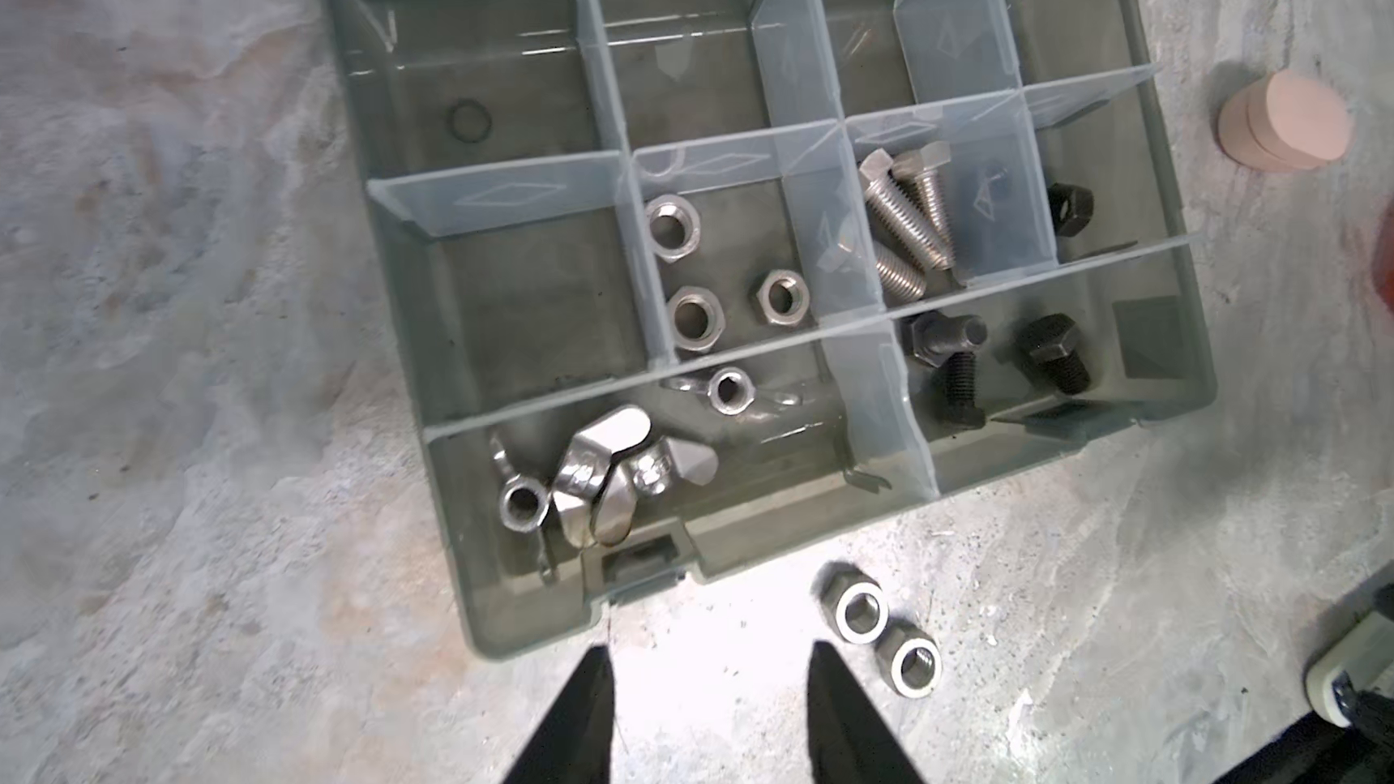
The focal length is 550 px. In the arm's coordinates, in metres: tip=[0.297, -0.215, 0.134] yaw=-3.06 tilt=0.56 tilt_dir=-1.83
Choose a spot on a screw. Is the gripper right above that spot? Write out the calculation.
Screw: at (892, 207)
Where the gripper would land: (642, 516)
Gap right in the image ≈ 0.100 m
Gap up in the image ≈ 0.113 m
Image right, in the arm's axes = (cos(yaw), sin(yaw)) = (cos(-3.06), sin(-3.06)) = (-0.997, -0.082)
Image up, in the arm's axes = (-sin(yaw), cos(yaw)) = (0.082, -0.997)
Move = gap right · image right + gap up · image up = 0.100 · (-0.997, -0.082) + 0.113 · (0.082, -0.997) = (-0.090, -0.121) m
Target = tip + move = (0.297, -0.215) + (-0.090, -0.121) = (0.207, -0.336) m
Length of the move = √((-0.090)² + (-0.121)²) = 0.151 m
Lined up (within 0.02 m)? 0.151 ≥ 0.02, so no
